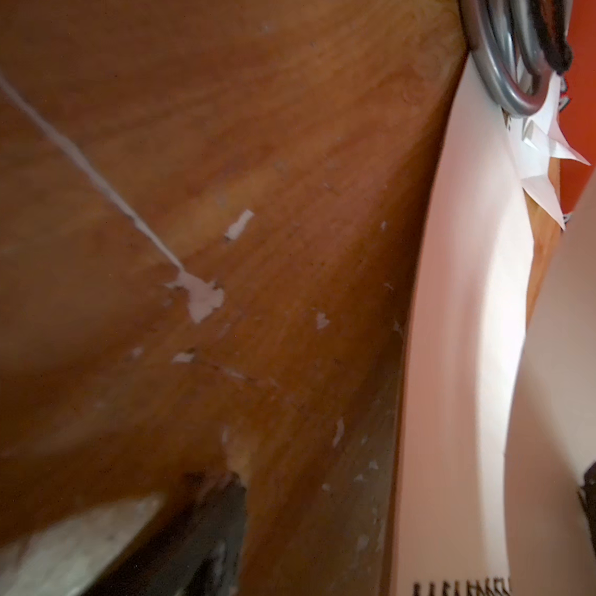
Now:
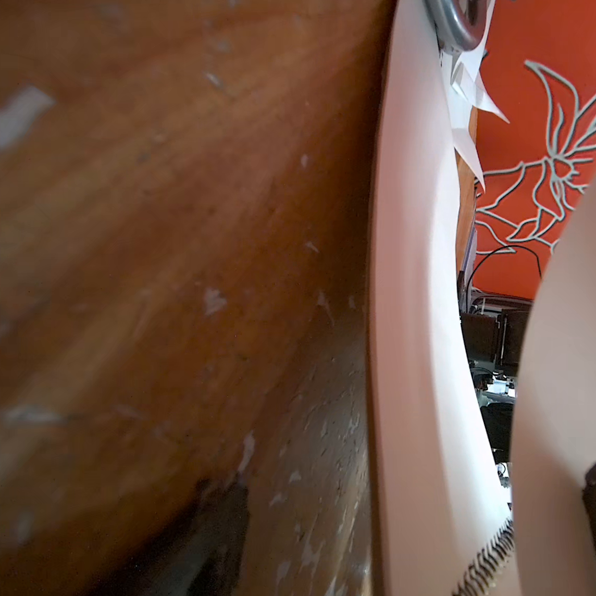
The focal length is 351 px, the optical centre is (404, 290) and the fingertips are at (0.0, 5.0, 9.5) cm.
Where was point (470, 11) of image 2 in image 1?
[534, 83]
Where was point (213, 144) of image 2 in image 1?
[325, 223]
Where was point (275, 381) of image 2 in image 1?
[360, 383]
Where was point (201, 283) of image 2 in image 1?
[315, 309]
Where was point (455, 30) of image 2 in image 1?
[513, 102]
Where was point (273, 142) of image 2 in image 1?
[362, 216]
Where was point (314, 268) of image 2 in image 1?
[390, 302]
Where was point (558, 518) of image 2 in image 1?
[556, 517]
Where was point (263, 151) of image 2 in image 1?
[355, 223]
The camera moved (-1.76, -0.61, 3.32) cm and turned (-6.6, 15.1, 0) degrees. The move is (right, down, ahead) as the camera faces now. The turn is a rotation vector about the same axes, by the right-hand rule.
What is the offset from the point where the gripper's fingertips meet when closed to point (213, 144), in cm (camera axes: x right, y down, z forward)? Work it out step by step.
In image 1: (325, 223)
Lens distortion: small
Without the rotation = (325, 223) rotated by (6.6, -15.1, 0) degrees = (215, 170)
Parallax in y = 170 − 144 = 26 px
Pixels from centre = 170 − 290 = -120 px
Depth = (focal length × move down − pixels from centre × move ahead) ÷ parallax = (351 × (-0.61) − (-120) × 3.32) ÷ 26 = (-214.11 − (-398.4)) ÷ 26 = 184.29 ÷ 26 = 7.1 cm
Right of the camera ≈ -3.9 cm
Down from the camera ≈ -2.8 cm
Offset = (right, down, depth) − fingertips = (-3.9, -2.8, 7.1) − (0.0, 5.0, 9.5) = (-3.9, -7.8, -2.4) cm
Between the fingers? no
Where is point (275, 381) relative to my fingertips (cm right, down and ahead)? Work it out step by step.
In image 1: (360, 383)
Lens distortion: small
Without the rotation = (360, 383) rotated by (6.6, -15.1, 0) degrees = (263, 346)
Parallax in y = 346 − 381 = -35 px
Pixels from centre = 346 − 290 = 56 px
Depth = (focal length × move down − pixels from centre × move ahead) ÷ parallax = (351 × (-0.61) − 56 × 3.32) ÷ (-35) = (-214.11 − 185.92) ÷ (-35) = -400.03 ÷ (-35) = 11.4 cm
Right of the camera ≈ -4.2 cm
Down from the camera ≈ 2.8 cm
Offset = (right, down, depth) − fingertips = (-4.2, 2.8, 11.4) − (0.0, 5.0, 9.5) = (-4.2, -2.2, 1.9) cm
Between the fingers? no
